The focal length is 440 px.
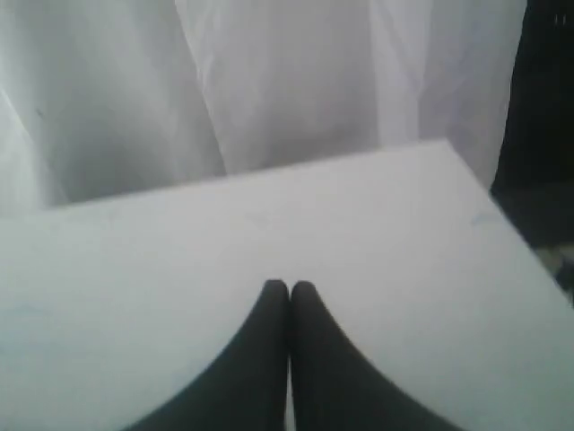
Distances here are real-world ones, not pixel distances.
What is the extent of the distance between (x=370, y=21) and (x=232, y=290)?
1.165ft

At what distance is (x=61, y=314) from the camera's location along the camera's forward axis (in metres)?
0.435

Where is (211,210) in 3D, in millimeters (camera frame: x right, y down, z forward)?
(-89, 17, 525)

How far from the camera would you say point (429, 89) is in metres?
0.596

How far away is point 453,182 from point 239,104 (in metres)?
0.283

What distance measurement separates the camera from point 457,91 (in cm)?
60.3

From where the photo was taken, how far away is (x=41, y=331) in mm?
421

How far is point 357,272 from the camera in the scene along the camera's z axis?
423 mm

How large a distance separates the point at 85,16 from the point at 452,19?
1.413 feet

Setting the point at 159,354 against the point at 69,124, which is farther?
the point at 69,124

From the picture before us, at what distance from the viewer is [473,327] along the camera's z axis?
0.363 metres

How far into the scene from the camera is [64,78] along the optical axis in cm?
53.7

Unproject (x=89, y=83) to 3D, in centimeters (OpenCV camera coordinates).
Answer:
(-24.0, -13.8, 54.4)

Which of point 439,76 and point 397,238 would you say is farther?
point 439,76

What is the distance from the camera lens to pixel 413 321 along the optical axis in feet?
1.230

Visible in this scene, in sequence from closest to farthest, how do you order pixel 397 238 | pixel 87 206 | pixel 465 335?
pixel 465 335 → pixel 397 238 → pixel 87 206

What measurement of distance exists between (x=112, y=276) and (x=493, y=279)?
1.220 feet

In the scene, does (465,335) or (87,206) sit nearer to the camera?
(465,335)

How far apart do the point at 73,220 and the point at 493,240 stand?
476mm

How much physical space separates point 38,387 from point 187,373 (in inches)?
5.11

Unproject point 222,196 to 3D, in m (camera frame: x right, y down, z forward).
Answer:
(-0.077, 0.000, 0.544)

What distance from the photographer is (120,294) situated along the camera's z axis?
1.458ft

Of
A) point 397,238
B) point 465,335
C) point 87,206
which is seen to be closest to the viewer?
point 465,335
